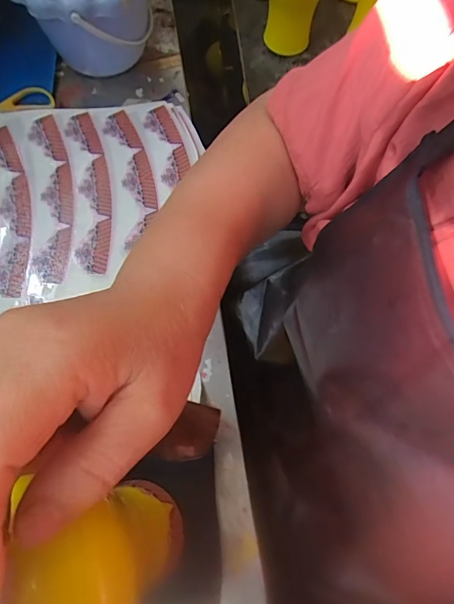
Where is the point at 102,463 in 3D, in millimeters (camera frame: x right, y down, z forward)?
(-43, 56, 151)

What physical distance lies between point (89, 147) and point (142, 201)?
0.327 ft

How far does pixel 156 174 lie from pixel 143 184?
0.02 m

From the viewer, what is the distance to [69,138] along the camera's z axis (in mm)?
497

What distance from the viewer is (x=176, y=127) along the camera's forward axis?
19.62 inches

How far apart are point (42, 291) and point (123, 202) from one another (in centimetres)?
12.5

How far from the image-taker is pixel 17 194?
468 millimetres

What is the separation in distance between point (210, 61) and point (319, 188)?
1013mm

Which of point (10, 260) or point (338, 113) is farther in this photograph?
point (10, 260)

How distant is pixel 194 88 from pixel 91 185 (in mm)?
763

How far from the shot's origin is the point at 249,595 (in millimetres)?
351

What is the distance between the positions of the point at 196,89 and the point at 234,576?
1.09 meters

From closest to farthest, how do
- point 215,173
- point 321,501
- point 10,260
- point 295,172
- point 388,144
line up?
point 388,144
point 215,173
point 295,172
point 321,501
point 10,260

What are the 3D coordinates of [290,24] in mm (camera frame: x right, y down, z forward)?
(87, -381, 573)

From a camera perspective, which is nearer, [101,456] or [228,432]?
[101,456]

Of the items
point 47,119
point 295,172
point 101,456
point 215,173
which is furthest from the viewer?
point 47,119

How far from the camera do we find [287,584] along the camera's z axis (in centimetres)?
40.7

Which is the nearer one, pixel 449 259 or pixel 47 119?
pixel 449 259

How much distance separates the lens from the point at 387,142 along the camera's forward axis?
239 millimetres

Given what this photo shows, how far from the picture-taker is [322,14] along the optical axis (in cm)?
66.1

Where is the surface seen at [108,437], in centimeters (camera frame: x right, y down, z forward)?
(-4.2, 4.8, 15.3)

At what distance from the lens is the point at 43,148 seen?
1.594 ft

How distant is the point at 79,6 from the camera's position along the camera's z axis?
16.29 inches
